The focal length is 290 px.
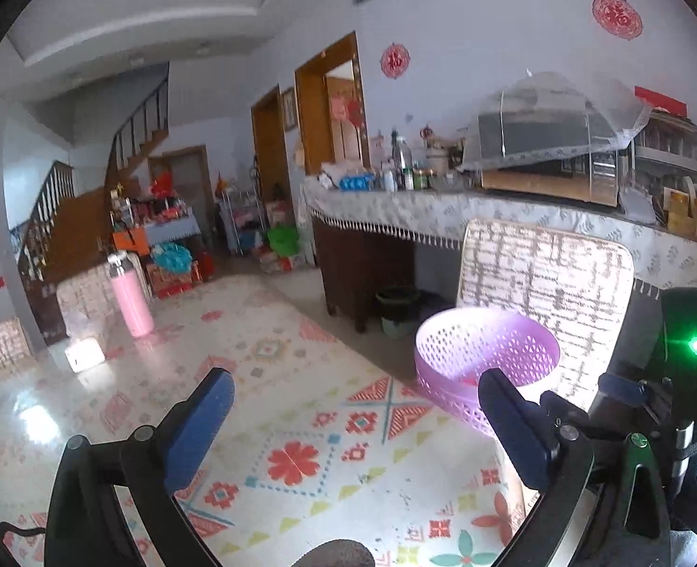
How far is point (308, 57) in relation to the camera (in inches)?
86.05

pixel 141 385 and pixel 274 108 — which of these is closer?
pixel 141 385

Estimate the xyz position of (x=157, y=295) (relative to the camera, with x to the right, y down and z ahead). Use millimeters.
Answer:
(-1816, 104, 2311)

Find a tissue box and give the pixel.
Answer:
(84, 354)

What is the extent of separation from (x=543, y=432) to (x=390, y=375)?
12.05 inches

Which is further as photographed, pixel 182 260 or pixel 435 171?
pixel 182 260

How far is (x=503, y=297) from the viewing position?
0.59 metres

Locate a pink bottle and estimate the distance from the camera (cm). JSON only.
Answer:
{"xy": [131, 297], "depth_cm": 48.5}

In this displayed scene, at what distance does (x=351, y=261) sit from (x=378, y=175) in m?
0.53

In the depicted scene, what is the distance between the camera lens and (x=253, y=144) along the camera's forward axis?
396.3cm

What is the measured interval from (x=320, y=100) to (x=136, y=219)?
2.34 m

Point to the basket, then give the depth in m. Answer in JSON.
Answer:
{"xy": [480, 358], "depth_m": 0.473}

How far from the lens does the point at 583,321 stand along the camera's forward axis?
1.447 feet

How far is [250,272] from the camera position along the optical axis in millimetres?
3219

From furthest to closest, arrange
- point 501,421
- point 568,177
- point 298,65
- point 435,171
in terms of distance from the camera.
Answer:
point 298,65 > point 435,171 > point 568,177 > point 501,421

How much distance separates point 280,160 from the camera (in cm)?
354.5

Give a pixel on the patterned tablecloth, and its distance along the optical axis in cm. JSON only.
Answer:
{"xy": [302, 457], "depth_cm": 25.2}

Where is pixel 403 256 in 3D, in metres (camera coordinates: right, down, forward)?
(0.372, -0.183, 1.922)

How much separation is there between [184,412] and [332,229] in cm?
171.0

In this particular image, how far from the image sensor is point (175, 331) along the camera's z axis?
0.53 meters

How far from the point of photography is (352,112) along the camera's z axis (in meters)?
2.79
